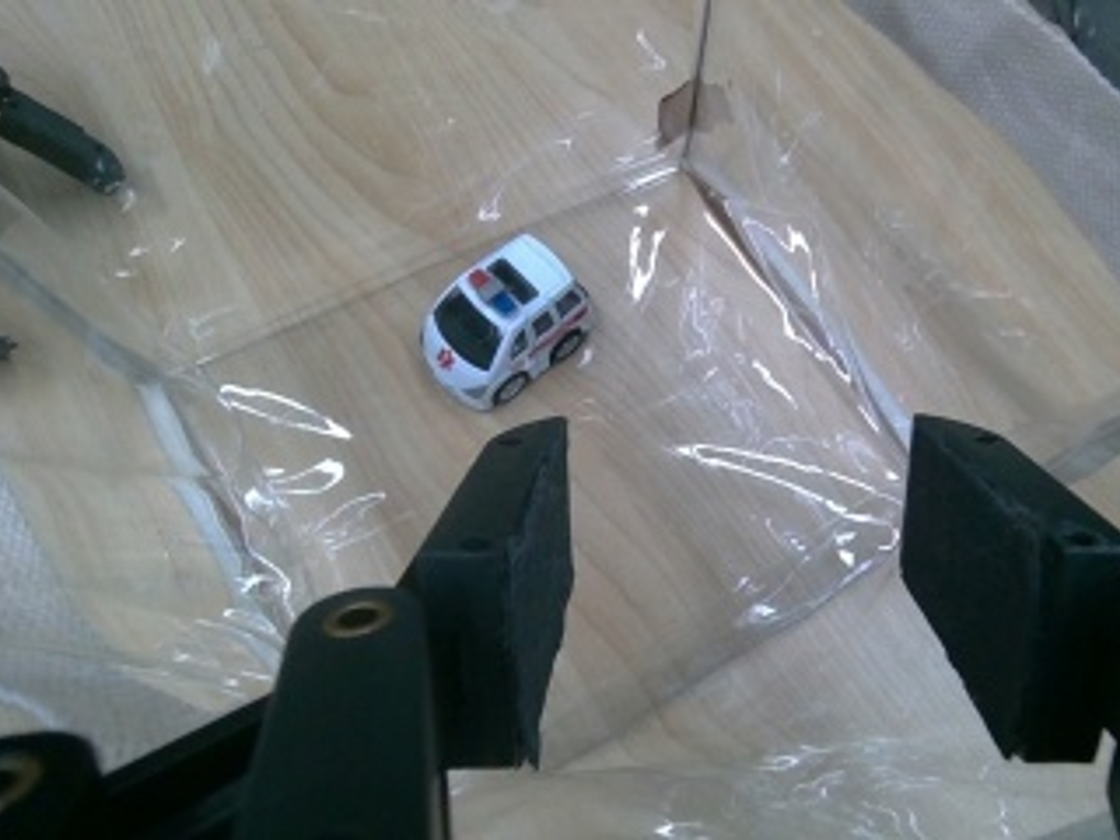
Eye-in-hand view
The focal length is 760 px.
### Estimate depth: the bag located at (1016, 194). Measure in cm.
About 36 centimeters

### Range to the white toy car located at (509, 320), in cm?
About 26 centimeters

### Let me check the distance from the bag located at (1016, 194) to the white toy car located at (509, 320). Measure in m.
About 0.25 meters

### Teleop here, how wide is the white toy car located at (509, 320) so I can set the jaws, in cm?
About 6 centimeters

